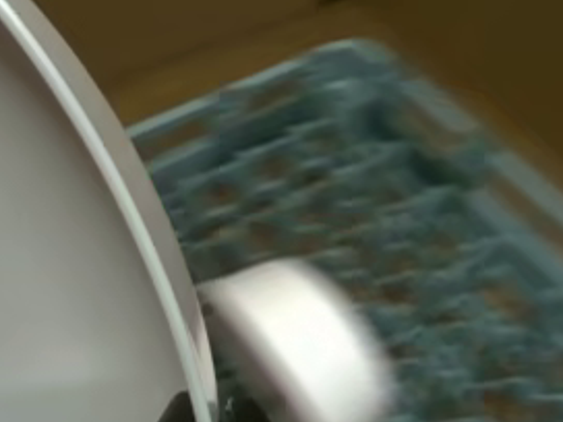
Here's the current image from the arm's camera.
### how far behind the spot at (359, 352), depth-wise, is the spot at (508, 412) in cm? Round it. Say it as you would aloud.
fifteen centimetres

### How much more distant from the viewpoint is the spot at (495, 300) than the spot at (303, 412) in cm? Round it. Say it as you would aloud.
twenty-three centimetres

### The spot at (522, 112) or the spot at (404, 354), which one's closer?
the spot at (404, 354)

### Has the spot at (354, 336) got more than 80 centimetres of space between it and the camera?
no

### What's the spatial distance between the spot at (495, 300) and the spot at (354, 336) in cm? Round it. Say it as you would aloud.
twenty-four centimetres

